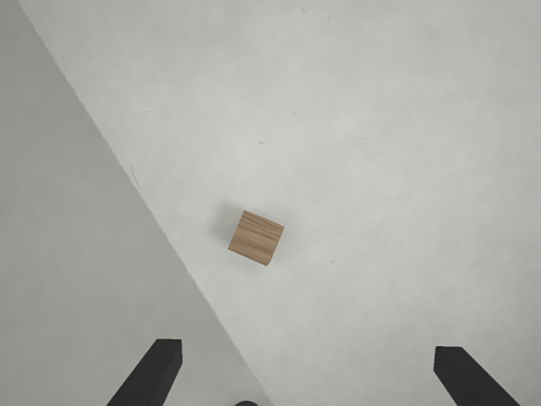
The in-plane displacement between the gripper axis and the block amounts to 2.5 cm left and 0.7 cm up.
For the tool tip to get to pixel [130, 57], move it 13.4 cm left, 14.0 cm up and 18.7 cm forward.
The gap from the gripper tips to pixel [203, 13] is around 27.1 cm.
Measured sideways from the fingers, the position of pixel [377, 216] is 6.3 cm right.
